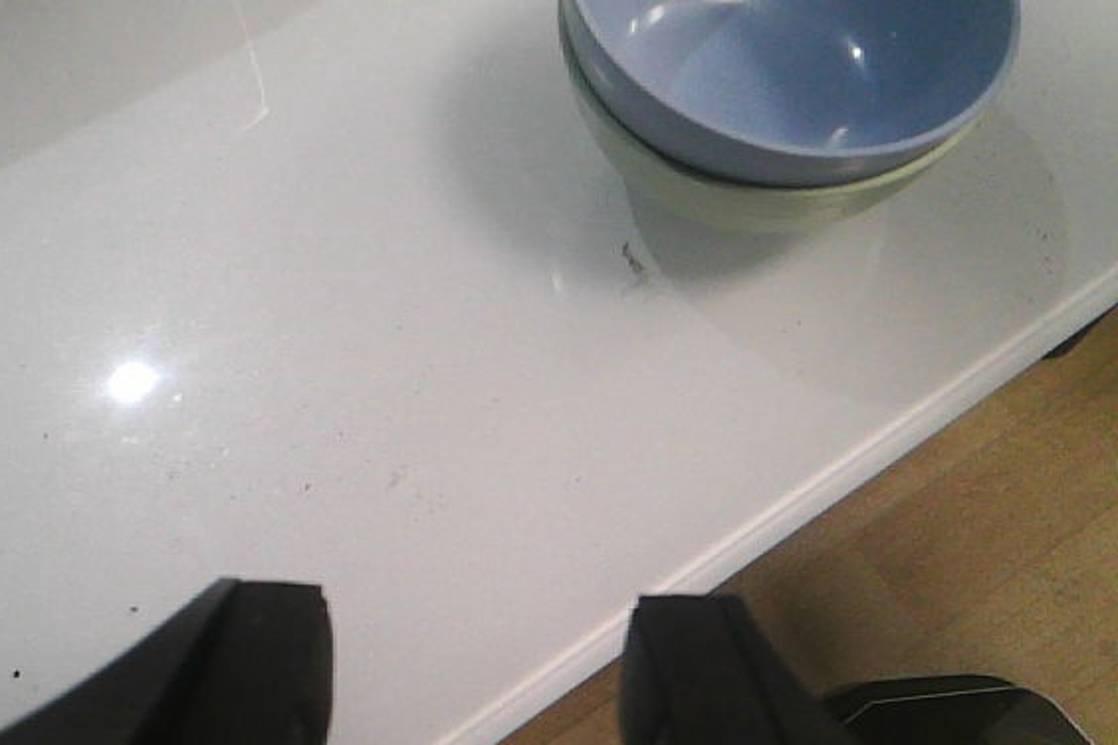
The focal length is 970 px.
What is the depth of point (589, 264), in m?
0.329
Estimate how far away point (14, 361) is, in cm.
32.5
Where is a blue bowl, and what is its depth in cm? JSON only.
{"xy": [803, 94], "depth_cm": 33.0}
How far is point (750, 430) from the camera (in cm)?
30.6
